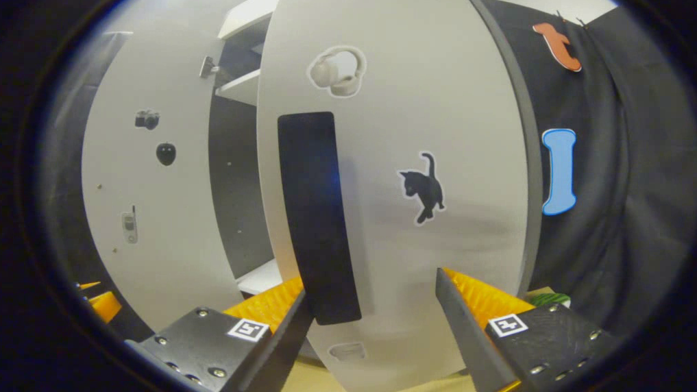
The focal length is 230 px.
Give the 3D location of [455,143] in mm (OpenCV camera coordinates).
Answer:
(78, -44, 144)

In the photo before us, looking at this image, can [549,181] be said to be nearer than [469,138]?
No

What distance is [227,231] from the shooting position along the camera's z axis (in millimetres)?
375

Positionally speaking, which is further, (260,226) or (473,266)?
(260,226)

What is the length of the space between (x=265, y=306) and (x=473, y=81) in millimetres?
236

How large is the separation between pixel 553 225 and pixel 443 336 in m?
0.597

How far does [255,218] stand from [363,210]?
1.260 feet

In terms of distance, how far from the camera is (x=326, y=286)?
124mm

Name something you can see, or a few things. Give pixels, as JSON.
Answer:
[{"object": "black handle", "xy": [316, 219]}]

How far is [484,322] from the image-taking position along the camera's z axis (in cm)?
7.0

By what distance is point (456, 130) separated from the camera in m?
0.142

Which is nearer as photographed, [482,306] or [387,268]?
[482,306]

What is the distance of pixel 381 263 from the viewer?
0.152 m

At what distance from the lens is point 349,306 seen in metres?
0.126

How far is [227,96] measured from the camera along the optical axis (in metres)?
0.376

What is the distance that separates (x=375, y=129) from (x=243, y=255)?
0.406 metres

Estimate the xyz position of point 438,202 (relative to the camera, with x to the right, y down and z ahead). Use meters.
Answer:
(0.065, 0.006, 0.148)

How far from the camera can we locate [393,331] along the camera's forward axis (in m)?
0.158
